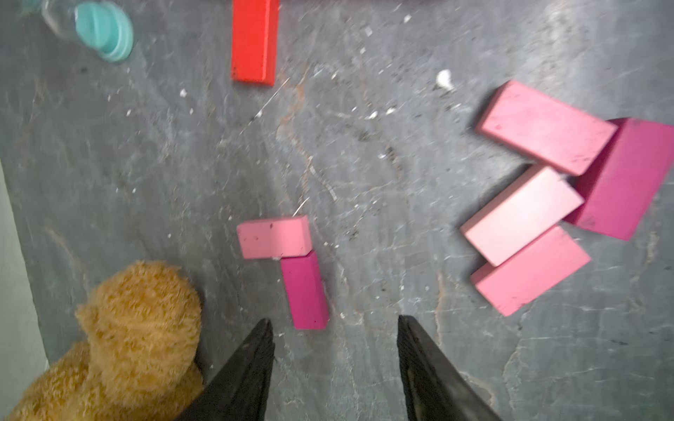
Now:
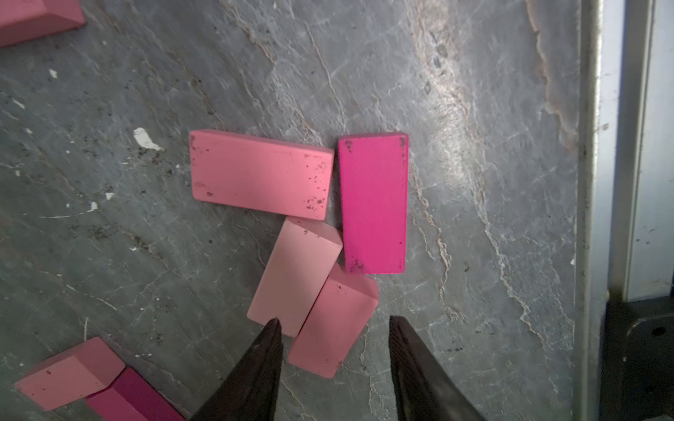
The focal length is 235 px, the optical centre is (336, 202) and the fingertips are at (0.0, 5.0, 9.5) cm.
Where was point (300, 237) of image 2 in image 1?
[553, 183]
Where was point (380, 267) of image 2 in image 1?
[610, 230]
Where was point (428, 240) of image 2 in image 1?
[641, 229]
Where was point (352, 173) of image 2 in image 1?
[626, 146]
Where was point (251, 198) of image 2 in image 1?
[529, 140]
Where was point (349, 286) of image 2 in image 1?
[570, 238]
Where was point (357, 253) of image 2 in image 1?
[594, 212]
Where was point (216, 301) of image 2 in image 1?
[422, 220]
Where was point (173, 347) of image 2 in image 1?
[361, 247]
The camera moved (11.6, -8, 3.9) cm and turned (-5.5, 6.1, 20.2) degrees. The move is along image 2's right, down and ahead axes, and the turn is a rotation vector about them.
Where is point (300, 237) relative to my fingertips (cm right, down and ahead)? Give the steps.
Match in image 1: (553, 183)
Lens distortion: small
Without the rotation = (553, 183) rotated by (5.5, -6.1, -20.2) degrees = (494, 97)
Disparity in x = 494 - 300 = 194 px
Pixels from centre = 494 - 336 = 158 px
Depth = (focal length * move right - pixels from centre * move ahead) / disparity = (235 * 11.6 - 158 * 3.9) / 194 = (2726 - 616.2) / 194 = 2109.8 / 194 = 10.9 cm
Right of the camera = (x - centre x) * depth / focal length = (300 - 336) * 10.9 / 235 = -1.7 cm
Down from the camera = (y - centre y) * depth / focal length = (237 - 202) * 10.9 / 235 = 1.6 cm
Offset = (right, down, depth) - fingertips = (-1.7, 1.6, 10.9) - (0.0, 5.0, 9.5) = (-1.7, -3.4, 1.4) cm
Is that point where the fingertips would close? no
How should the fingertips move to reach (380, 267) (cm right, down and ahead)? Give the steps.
Match in image 1: (610, 230)
Lens distortion: small
Without the rotation = (610, 230) rotated by (5.5, -6.1, -20.2) degrees = (550, 123)
Disparity in x = 550 - 380 = 170 px
Pixels from centre = 550 - 336 = 214 px
Depth = (focal length * move right - pixels from centre * move ahead) / disparity = (235 * 11.6 - 214 * 3.9) / 170 = (2726 - 834.6) / 170 = 1891.4 / 170 = 11.1 cm
Right of the camera ~ 2.1 cm
Down from the camera ~ 2.9 cm
Offset = (right, down, depth) - fingertips = (2.1, 2.9, 11.1) - (0.0, 5.0, 9.5) = (2.1, -2.1, 1.6) cm
Is that point where the fingertips would close? no
